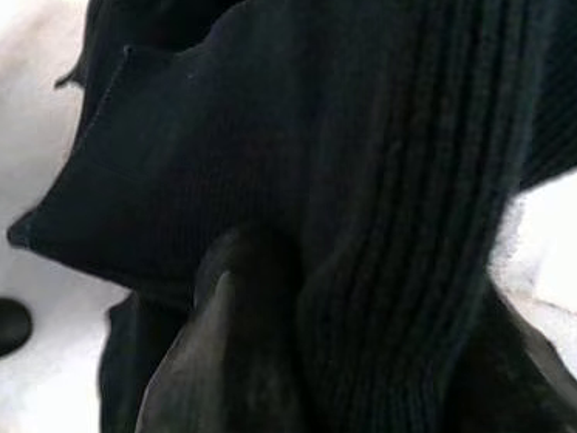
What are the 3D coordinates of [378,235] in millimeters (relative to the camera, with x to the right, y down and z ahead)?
(8, 2, 59)

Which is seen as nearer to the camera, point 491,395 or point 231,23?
point 491,395

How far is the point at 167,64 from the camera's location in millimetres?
129

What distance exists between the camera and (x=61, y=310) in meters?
0.65

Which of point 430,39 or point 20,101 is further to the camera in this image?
point 20,101

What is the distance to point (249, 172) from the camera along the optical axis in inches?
4.07

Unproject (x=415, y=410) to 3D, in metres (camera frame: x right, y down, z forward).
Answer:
(0.012, 0.018, 0.061)

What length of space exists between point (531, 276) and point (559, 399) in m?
0.80

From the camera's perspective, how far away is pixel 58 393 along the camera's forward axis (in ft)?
2.10

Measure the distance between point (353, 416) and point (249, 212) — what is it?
0.158ft

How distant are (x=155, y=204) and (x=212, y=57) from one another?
3.1 cm

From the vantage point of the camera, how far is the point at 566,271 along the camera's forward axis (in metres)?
0.82

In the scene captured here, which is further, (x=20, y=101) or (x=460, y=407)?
(x=20, y=101)

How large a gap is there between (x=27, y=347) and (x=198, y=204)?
23.38 inches

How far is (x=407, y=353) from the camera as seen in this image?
6.0 cm

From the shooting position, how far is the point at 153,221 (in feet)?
0.40

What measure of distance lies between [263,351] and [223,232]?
50 mm

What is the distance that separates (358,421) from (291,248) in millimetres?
27

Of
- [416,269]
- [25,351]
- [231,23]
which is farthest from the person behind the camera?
[25,351]

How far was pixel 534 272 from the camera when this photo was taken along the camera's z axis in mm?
810

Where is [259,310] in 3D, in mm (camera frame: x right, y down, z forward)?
(-3, 10, 66)

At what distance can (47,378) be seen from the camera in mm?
638

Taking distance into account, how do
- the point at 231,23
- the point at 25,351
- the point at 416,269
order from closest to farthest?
the point at 416,269
the point at 231,23
the point at 25,351
